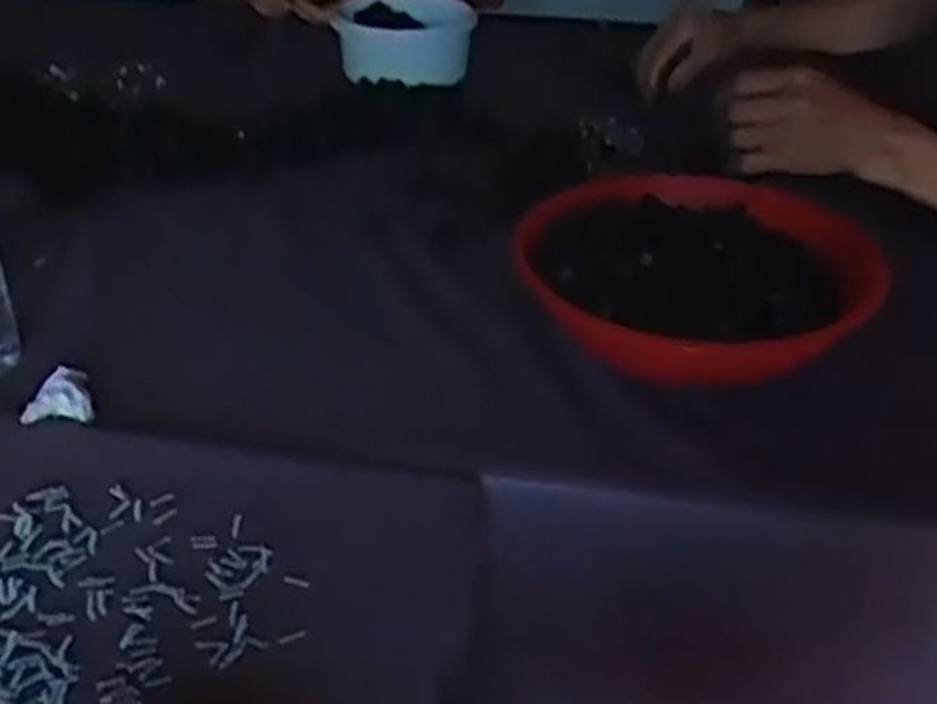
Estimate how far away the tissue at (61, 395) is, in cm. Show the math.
Endpoints: (20, 416), (95, 416)
Real size ≈ 4.7 cm
Size in pixels = 95 − 20 = 75 px
Focal length ≈ 1040 px
Distance from the camera = focal length × real size ÷ size in pixels = 1040 × 4.7 ÷ 75 = 65.2 cm
